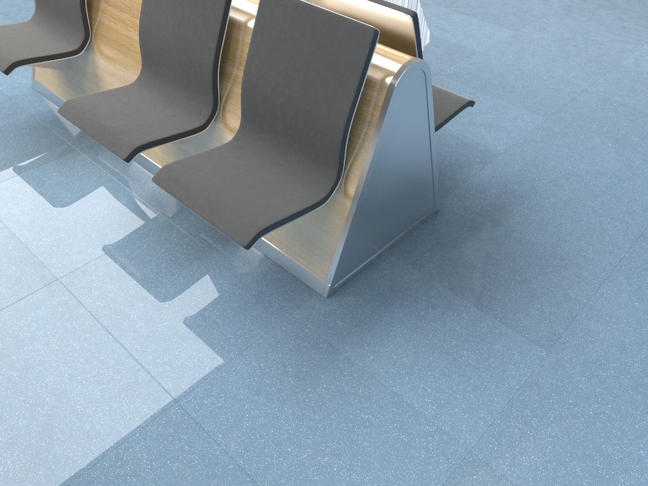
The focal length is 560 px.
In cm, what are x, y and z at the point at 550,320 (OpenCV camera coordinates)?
(81, 28, 201)

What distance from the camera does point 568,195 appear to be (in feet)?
8.42

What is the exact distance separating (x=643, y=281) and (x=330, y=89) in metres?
1.43

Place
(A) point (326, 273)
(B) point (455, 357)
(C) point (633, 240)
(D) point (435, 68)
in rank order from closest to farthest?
(B) point (455, 357), (A) point (326, 273), (C) point (633, 240), (D) point (435, 68)

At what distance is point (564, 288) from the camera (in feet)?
6.98

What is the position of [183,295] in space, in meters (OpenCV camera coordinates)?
(-0.51, 0.19, 2.05)

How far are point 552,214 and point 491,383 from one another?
990mm

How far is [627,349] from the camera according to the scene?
1.92 meters

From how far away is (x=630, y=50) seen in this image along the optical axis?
150 inches

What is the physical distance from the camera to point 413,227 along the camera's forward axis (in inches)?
91.9

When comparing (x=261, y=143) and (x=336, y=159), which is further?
(x=261, y=143)

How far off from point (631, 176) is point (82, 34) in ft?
8.89

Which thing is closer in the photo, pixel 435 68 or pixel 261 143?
pixel 261 143

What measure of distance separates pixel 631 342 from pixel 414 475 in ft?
3.11

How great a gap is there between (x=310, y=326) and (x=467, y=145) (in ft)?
4.69

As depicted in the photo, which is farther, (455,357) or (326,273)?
(326,273)

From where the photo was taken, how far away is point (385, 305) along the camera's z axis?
2.04 meters

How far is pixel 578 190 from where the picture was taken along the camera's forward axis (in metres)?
2.59

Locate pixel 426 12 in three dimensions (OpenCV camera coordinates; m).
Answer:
(0.77, -1.74, 4.22)

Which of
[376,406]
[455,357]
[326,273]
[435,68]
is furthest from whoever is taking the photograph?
[435,68]

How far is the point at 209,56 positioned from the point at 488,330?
56.2 inches

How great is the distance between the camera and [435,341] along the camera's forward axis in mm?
1922

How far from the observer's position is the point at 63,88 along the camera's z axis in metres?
2.96
